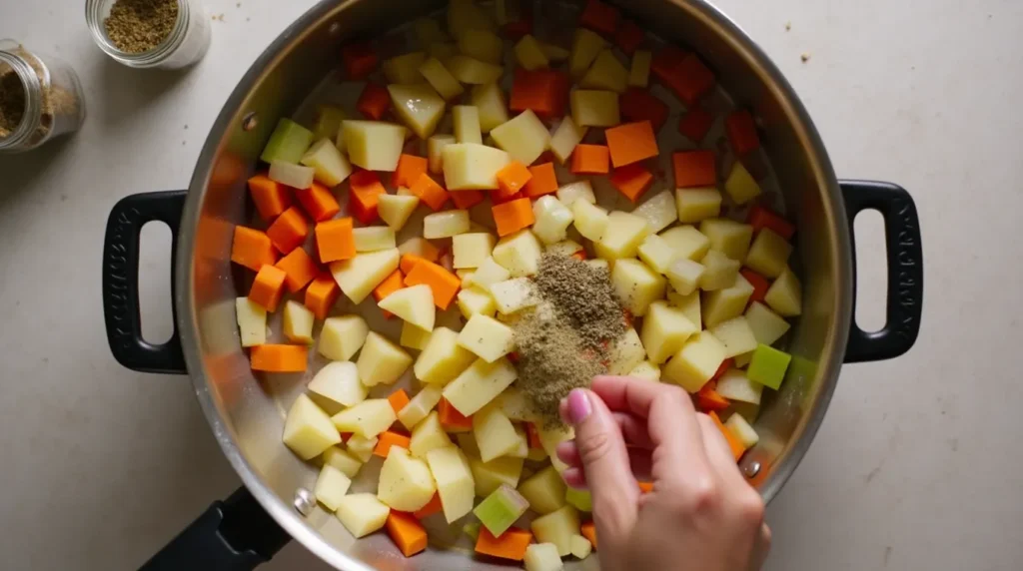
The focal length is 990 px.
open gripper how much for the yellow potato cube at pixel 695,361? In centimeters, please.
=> Looks like 1.8 cm.
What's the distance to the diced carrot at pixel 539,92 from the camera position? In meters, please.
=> Its depth is about 0.441 m.
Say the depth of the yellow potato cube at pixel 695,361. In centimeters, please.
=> Maybe 42.6 cm.
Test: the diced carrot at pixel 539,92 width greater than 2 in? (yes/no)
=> No.
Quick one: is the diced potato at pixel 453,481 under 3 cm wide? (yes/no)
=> Yes.
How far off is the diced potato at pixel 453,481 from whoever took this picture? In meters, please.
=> 0.430 m or so.
